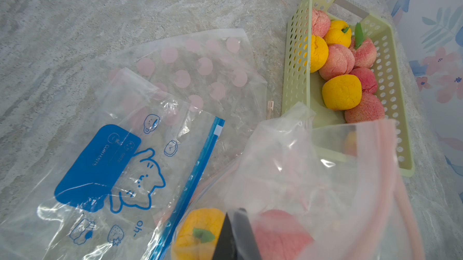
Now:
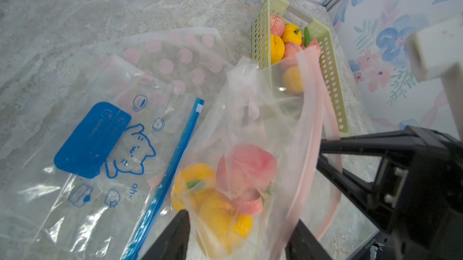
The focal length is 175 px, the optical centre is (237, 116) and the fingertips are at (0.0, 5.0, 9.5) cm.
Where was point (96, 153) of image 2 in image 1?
[100, 183]
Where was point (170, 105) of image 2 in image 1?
[185, 125]
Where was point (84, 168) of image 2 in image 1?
[86, 200]
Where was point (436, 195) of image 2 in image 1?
out of view
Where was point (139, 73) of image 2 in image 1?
[151, 88]
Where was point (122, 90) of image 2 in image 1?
[132, 109]
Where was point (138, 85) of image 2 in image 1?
[150, 103]
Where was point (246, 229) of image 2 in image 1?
out of view
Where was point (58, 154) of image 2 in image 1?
[60, 185]
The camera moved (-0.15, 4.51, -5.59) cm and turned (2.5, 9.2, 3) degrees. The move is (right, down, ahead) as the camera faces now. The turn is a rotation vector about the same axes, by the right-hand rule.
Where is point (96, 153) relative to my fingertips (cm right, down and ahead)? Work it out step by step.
Same point in image 1: (100, 183)
Lens distortion: small
Corrected for the turn = (100, 183) rotated by (-2.5, -9.2, -3) degrees = (49, 213)
Parallax in y = 213 - 153 = 60 px
Pixels from centre = 213 - 116 = 97 px
Depth = (focal length · move down - pixels from centre · move ahead) / parallax = (175 · 4.51 - 97 · (-5.59)) / 60 = (789.25 - (-542.23)) / 60 = 1331.48 / 60 = 22.2 cm
Right of the camera ≈ -17.9 cm
Down from the camera ≈ 4.5 cm
From the fingertips = (right, down, depth) - fingertips = (-17.9, 4.5, 22.2) - (0.0, 5.0, 9.5) = (-17.9, -0.5, 12.7) cm
Is that point where the fingertips would close? no
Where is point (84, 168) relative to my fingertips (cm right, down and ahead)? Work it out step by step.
Same point in image 1: (86, 200)
Lens distortion: small
Corrected for the turn = (86, 200) rotated by (-2.5, -9.2, -3) degrees = (29, 236)
Parallax in y = 236 - 168 = 68 px
Pixels from centre = 236 - 116 = 120 px
Depth = (focal length · move down - pixels from centre · move ahead) / parallax = (175 · 4.51 - 120 · (-5.59)) / 68 = (789.25 - (-670.8)) / 68 = 1460.05 / 68 = 21.5 cm
Right of the camera ≈ -18.9 cm
Down from the camera ≈ 6.0 cm
From the fingertips = (right, down, depth) - fingertips = (-18.9, 6.0, 21.5) - (0.0, 5.0, 9.5) = (-18.9, 1.0, 12.0) cm
Is that point where the fingertips would close? no
